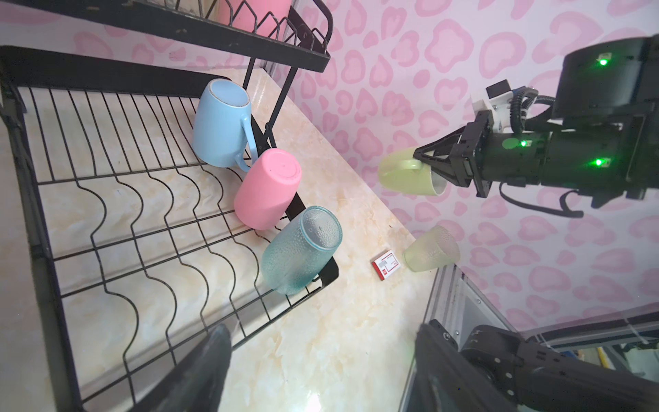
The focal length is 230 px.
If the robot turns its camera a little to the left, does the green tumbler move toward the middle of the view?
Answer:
no
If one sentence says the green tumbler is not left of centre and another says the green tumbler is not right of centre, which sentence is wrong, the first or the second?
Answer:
the second
